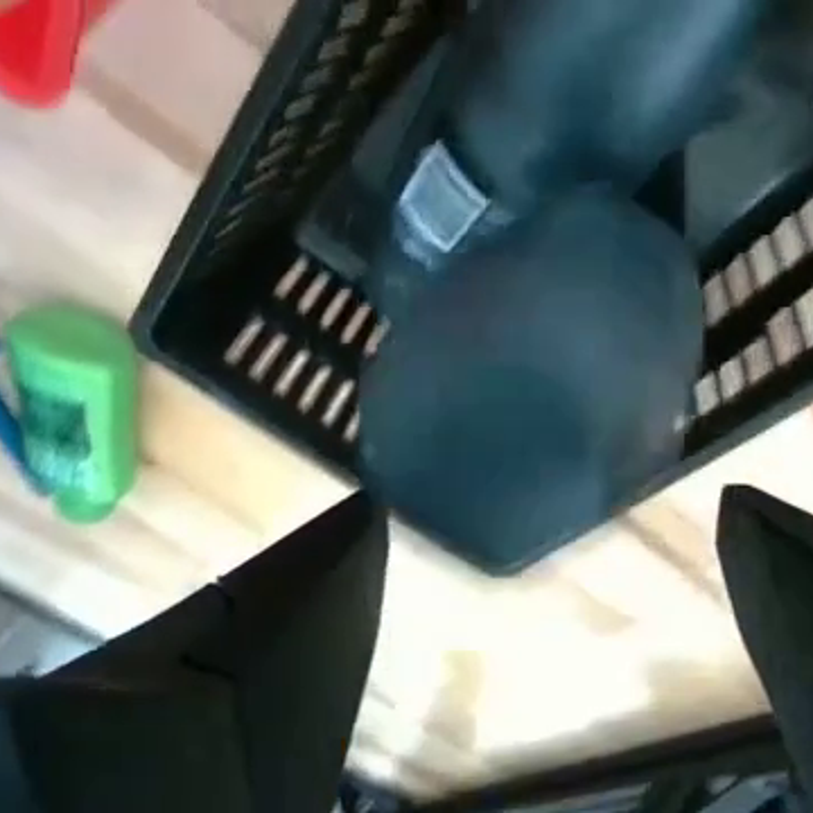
<question>right or left: gripper position relative to the red basket at column 10, row 37 in the photo?
A. left
B. right</question>
<answer>B</answer>
<question>To move toward the red basket at column 10, row 37, should the gripper go up or down in the image?
A. up
B. down</question>
<answer>A</answer>
